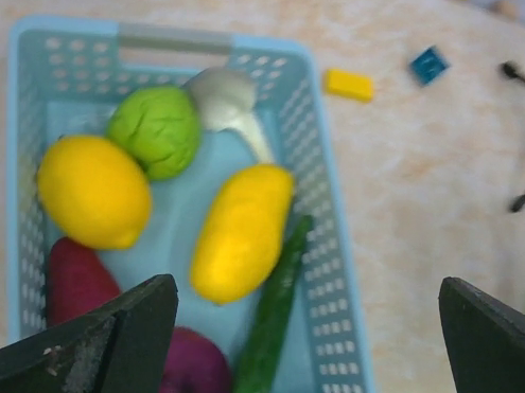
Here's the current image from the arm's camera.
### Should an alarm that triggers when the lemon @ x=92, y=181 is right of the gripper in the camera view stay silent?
yes

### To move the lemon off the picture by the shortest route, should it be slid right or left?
left

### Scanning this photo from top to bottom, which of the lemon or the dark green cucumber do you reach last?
the dark green cucumber

